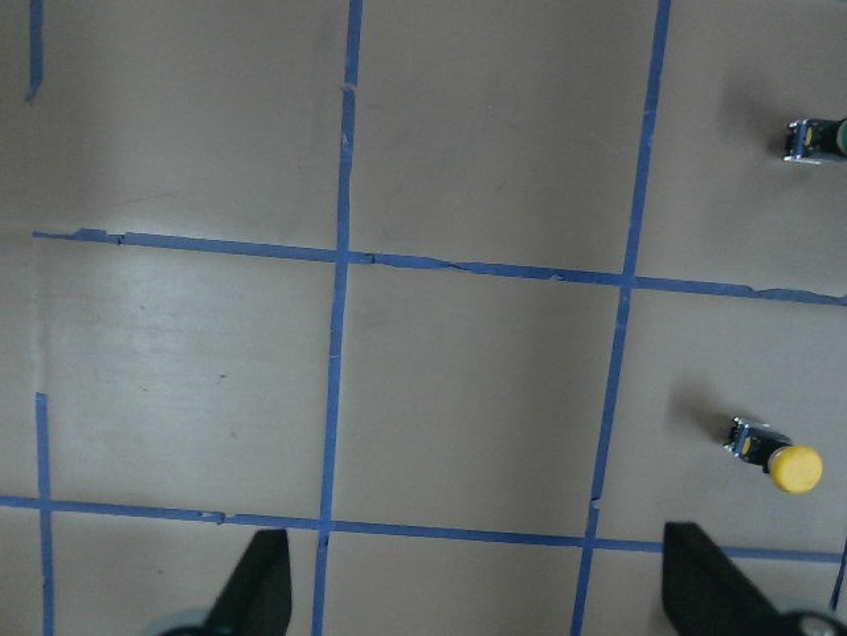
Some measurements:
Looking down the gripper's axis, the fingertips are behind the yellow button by 12 inches.
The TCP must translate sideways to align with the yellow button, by 11 inches right.
